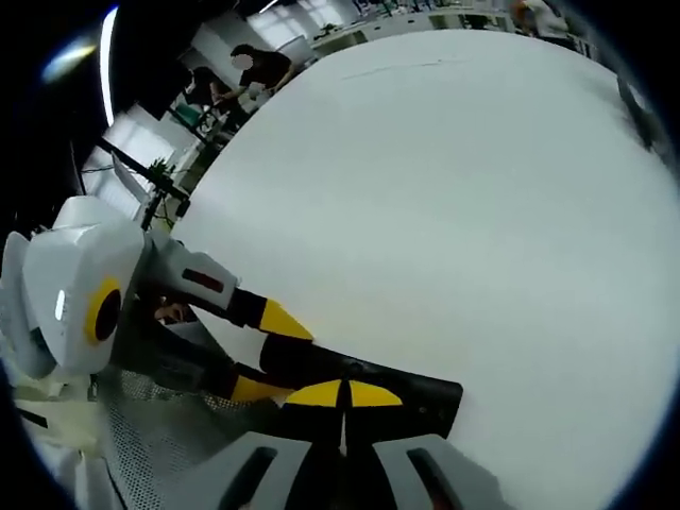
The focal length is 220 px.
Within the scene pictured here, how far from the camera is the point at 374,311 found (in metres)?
0.15

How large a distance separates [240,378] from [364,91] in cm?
44.5

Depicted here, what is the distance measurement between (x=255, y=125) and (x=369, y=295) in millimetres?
655

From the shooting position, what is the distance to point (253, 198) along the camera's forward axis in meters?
0.31

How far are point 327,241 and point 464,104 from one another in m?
0.24

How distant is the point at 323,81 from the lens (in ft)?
1.48

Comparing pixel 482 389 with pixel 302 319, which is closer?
pixel 482 389

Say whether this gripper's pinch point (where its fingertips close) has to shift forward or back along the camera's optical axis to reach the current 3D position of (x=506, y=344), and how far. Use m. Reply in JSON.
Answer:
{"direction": "back", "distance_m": 0.025}

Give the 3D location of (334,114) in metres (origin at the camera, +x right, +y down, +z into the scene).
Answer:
(-0.013, -0.268, 0.308)

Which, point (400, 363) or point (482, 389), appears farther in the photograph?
point (400, 363)

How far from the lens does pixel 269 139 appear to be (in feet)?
1.31

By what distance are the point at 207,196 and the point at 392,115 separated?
458mm

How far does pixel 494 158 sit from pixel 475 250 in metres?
0.10

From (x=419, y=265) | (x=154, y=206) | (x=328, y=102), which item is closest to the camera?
(x=419, y=265)

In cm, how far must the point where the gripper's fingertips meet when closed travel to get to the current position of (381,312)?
4.0

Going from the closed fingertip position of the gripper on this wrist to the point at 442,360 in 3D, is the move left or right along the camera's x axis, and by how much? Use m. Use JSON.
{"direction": "right", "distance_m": 0.050}

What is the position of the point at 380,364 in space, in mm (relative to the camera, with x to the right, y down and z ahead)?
(24, 55, 126)

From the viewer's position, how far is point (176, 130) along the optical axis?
1959 mm

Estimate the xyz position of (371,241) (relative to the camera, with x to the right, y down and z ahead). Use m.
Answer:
(0.024, -0.025, 0.177)

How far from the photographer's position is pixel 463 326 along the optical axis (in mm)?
121

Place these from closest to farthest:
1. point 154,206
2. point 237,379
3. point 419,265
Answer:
point 237,379
point 419,265
point 154,206

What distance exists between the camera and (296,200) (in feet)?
0.82

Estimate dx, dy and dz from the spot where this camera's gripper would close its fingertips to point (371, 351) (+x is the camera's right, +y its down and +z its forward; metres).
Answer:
(0.009, -0.003, 0.017)

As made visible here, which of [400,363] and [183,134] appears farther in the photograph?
[183,134]

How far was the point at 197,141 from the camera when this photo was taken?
1519mm

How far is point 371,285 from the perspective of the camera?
163mm

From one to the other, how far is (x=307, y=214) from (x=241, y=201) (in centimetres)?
17.3
